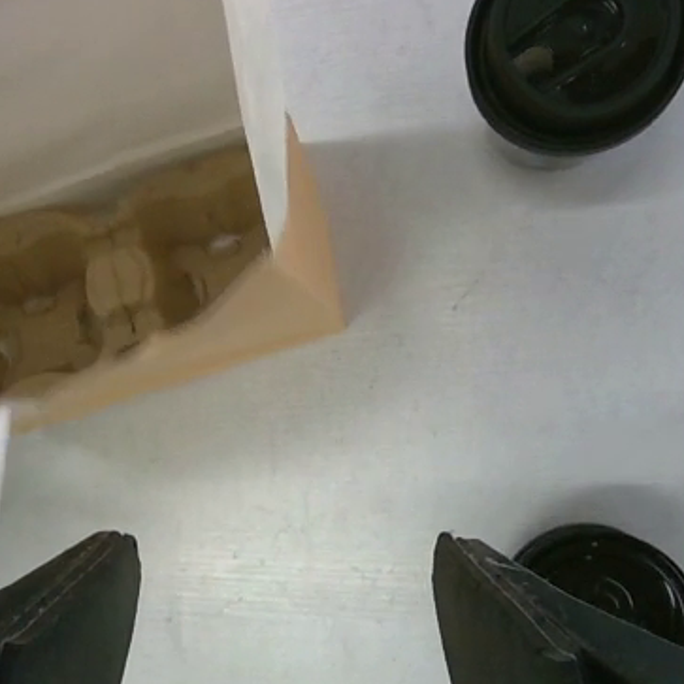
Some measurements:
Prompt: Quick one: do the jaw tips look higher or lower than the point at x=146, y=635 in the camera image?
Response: higher

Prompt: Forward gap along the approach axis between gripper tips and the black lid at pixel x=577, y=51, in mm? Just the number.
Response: 215

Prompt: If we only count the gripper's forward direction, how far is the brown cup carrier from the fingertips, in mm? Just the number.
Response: 246

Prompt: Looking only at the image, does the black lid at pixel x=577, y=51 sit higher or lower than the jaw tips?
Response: higher

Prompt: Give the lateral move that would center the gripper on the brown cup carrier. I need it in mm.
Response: 141 to the left

